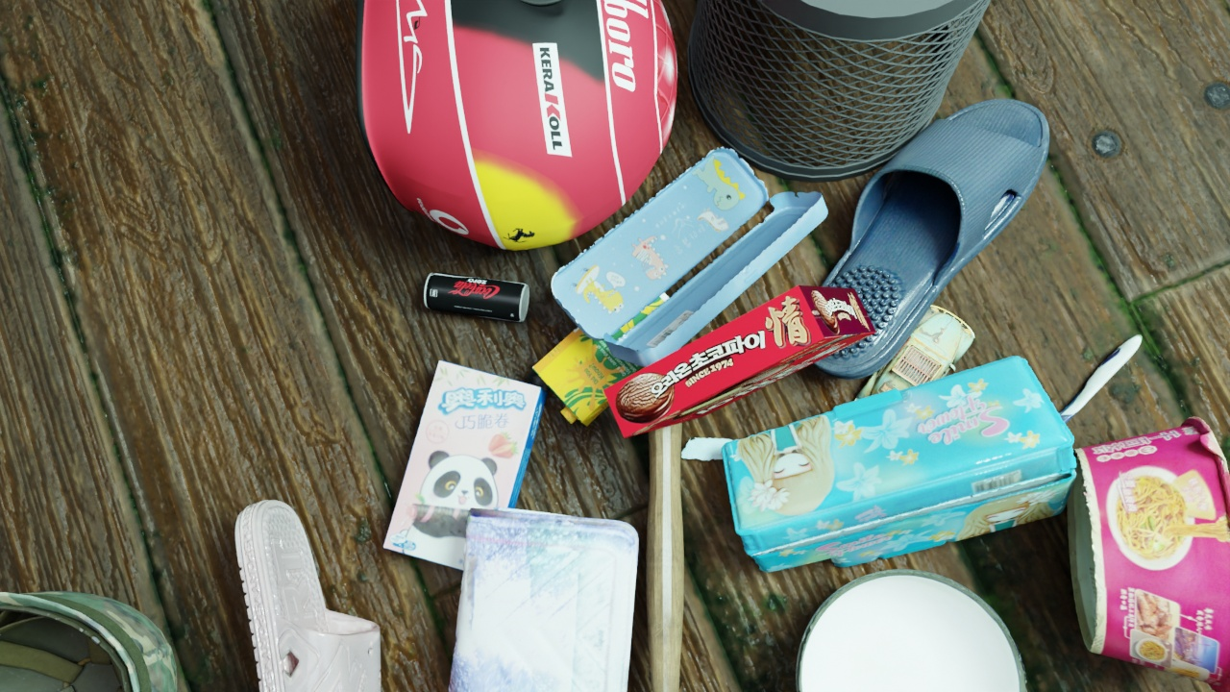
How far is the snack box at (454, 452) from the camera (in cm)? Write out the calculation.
Edges: (494, 374), (437, 564)
Physical span across the line of sight: about 15.7 cm
Span in pixels = sqrt((494 - 437)^2 + (564 - 374)^2) = 198 px
Focal length: about 880 px
Distance from the camera = focal length * physical span / span in pixels = 880 * 15.7 / 198 = 69.8 cm
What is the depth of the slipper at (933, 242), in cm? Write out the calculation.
Edges: (1040, 110), (817, 366)
Physical span across the line of sight: about 25.6 cm
Span in pixels = sqrt((1040 - 817)^2 + (366 - 110)^2) = 340 px
Distance from the camera = focal length * physical span / span in pixels = 880 * 25.6 / 340 = 66.3 cm
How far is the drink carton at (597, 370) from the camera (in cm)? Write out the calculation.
Edges: (557, 396), (668, 295)
Physical span across the line of sight: about 12.0 cm
Span in pixels = sqrt((668 - 557)^2 + (396 - 295)^2) = 150 px
Distance from the camera = focal length * physical span / span in pixels = 880 * 12.0 / 150 = 70.4 cm
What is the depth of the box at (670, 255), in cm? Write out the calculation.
Edges: (612, 354), (819, 192)
Physical span across the line of sight: about 20.2 cm
Span in pixels = sqrt((819 - 612)^2 + (354 - 192)^2) = 263 px
Distance from the camera = focal length * physical span / span in pixels = 880 * 20.2 / 263 = 67.6 cm
